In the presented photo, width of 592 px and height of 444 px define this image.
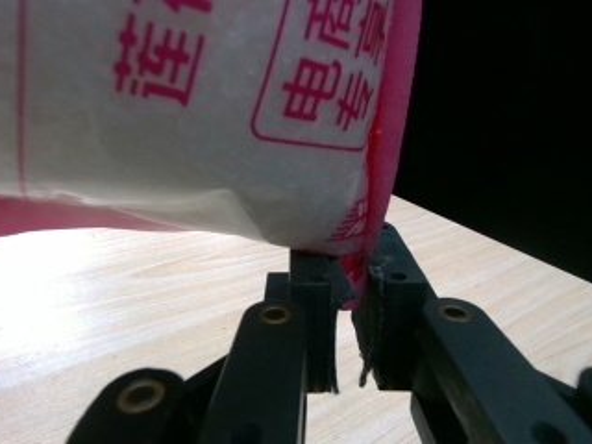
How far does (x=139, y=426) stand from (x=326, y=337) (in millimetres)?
39

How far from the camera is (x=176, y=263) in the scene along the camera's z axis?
0.286 meters

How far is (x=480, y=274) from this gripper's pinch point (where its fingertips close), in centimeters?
25.0

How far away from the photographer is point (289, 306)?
0.243ft

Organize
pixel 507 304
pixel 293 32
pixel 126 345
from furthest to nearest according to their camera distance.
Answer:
pixel 507 304 → pixel 126 345 → pixel 293 32

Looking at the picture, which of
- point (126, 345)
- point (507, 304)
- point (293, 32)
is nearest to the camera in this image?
point (293, 32)

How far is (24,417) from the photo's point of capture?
163 millimetres

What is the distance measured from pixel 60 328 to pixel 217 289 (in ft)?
0.291

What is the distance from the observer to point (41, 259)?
0.891ft

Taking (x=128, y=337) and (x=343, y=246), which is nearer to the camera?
(x=343, y=246)

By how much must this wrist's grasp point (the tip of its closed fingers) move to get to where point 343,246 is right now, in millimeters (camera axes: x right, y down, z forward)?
(-3, -2, -26)

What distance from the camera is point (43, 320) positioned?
21.6cm

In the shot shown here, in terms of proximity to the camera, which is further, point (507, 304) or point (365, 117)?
point (507, 304)

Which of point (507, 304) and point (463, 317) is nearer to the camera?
point (463, 317)

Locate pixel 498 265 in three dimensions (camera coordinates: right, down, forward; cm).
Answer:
(17.5, 3.8, 34.1)

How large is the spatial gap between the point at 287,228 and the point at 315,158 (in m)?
0.015

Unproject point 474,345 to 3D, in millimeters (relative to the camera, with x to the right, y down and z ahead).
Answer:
(28, 20, 63)

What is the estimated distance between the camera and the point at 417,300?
77 millimetres

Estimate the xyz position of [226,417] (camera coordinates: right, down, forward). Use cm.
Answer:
(-0.9, 2.5, 5.1)

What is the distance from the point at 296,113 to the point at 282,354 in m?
0.040

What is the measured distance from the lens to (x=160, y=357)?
0.201 m

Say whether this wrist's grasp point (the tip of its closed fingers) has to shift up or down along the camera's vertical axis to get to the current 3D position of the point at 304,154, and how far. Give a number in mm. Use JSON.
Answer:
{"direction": "up", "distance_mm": 20}

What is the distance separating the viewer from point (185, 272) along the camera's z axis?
0.277m

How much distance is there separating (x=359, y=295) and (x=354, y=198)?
22 mm

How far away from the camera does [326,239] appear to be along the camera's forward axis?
0.085 meters

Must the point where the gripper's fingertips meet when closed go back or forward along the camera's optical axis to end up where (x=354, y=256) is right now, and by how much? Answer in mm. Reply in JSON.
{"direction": "back", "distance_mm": 24}

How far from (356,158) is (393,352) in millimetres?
39
